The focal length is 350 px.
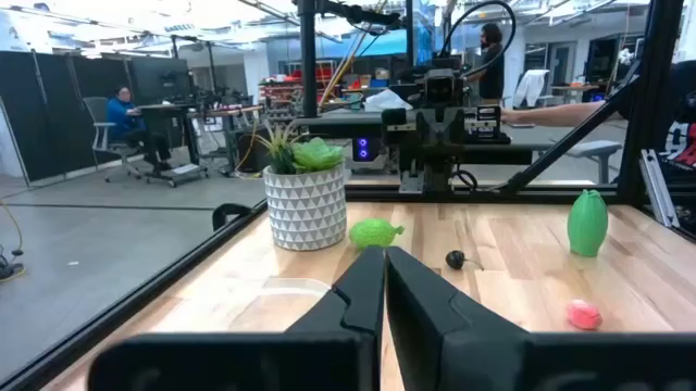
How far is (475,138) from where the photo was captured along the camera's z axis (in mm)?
1024

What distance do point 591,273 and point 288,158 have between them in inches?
17.94

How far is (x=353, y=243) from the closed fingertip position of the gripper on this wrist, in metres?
0.477

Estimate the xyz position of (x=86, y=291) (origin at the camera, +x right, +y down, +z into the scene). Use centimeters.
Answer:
(-154.8, 54.3, 203.6)

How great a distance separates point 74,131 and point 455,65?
207.37 inches

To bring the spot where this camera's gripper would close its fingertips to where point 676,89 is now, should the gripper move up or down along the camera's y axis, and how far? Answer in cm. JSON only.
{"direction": "up", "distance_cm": 21.4}

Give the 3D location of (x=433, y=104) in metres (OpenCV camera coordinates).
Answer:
(0.134, -0.154, 0.574)

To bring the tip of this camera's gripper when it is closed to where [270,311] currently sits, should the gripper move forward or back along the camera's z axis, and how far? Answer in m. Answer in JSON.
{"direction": "forward", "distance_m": 0.296}

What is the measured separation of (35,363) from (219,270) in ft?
0.731

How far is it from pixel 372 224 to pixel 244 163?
384.7 centimetres

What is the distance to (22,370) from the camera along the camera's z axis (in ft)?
1.062

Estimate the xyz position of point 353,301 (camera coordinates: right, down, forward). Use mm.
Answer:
(1, 20, 69)

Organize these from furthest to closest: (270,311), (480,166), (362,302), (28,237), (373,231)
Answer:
(28,237) > (480,166) > (373,231) > (270,311) > (362,302)

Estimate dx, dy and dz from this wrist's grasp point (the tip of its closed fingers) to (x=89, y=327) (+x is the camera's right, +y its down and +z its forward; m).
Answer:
(-0.298, 0.122, 0.273)

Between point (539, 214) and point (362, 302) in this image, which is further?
point (539, 214)

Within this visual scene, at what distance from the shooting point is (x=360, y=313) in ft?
0.211

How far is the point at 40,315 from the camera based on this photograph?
1845 mm

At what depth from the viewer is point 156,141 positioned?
13.421ft

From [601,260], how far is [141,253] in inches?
106.85

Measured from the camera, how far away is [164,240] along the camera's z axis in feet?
8.684

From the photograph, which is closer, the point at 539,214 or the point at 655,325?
the point at 655,325

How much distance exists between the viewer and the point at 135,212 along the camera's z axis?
3306 mm

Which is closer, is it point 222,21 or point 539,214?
point 539,214

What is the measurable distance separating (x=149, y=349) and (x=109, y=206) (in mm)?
4211

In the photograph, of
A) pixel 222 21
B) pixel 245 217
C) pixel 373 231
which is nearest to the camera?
pixel 373 231

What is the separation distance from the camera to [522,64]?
4.428 m

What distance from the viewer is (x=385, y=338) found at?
1.164ft
